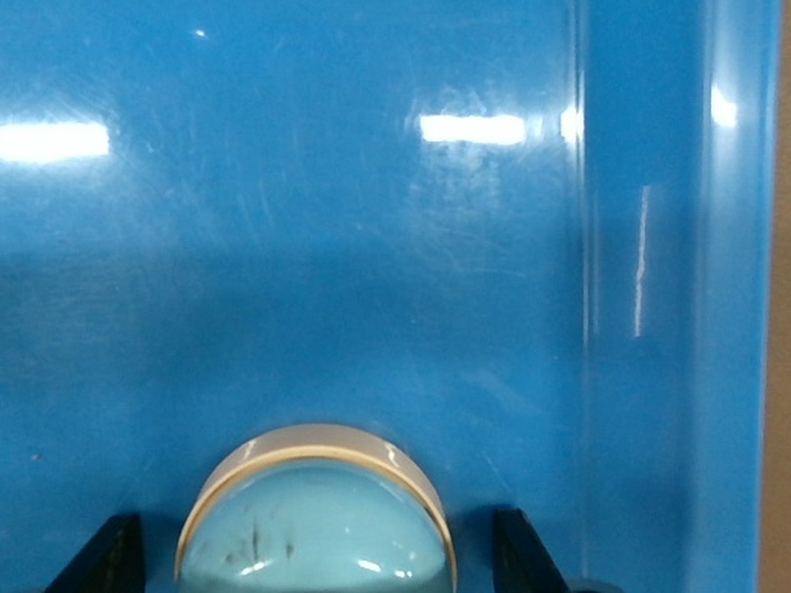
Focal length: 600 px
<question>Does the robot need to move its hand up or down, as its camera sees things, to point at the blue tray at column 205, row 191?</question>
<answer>up</answer>
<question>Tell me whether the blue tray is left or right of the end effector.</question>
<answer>left</answer>
